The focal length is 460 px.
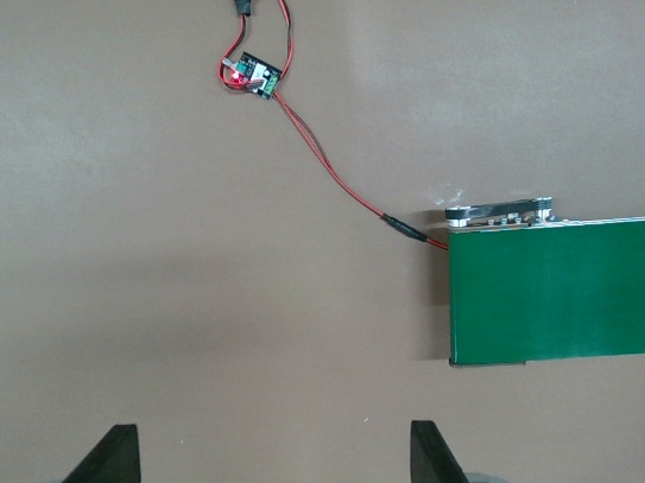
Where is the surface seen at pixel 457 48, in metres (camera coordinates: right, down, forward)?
(0.151, -0.216, 0.525)

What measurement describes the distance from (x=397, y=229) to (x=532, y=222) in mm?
147

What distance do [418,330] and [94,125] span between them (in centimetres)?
46.5

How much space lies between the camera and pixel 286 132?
0.54 m

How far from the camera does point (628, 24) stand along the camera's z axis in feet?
1.71

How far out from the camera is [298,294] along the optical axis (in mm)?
571

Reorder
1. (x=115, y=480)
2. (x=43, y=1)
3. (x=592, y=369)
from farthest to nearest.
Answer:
(x=592, y=369) > (x=43, y=1) > (x=115, y=480)

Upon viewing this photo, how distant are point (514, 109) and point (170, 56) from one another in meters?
0.40

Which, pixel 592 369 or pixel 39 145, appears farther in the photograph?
pixel 592 369

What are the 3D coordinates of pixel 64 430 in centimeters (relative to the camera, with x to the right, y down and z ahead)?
(-35.2, 25.8, 60.2)

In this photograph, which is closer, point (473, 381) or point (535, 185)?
point (535, 185)

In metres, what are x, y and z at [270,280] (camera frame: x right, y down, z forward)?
(-0.065, 0.049, 0.568)

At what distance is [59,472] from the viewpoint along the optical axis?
613 mm

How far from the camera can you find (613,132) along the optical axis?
53.9cm

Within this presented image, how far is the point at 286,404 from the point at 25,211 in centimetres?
40.9

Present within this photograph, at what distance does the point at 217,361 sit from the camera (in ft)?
1.92

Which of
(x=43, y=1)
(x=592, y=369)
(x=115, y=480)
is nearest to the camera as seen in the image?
(x=115, y=480)

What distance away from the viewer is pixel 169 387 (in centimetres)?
59.1

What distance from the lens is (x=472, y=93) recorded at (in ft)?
1.75

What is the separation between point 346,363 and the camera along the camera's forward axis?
58.5 centimetres

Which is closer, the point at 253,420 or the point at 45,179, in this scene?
the point at 45,179

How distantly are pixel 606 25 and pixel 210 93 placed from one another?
0.45 metres

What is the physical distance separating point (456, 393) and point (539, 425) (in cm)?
11.9
